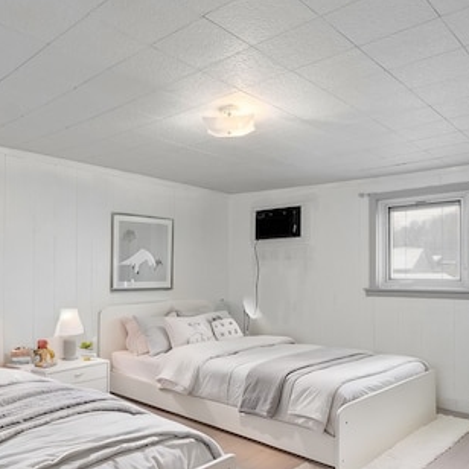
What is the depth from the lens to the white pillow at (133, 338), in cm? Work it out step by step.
Opposite edges: (130, 316), (139, 355)
Physical span across the view: about 40.8 cm
Span in pixels = sqrt((139 - 130)^2 + (355 - 316)^2) = 40 px
Focal length: about 460 px
Distance = focal length * physical span / span in pixels = 460 * 40.8 / 40 = 469.2 cm
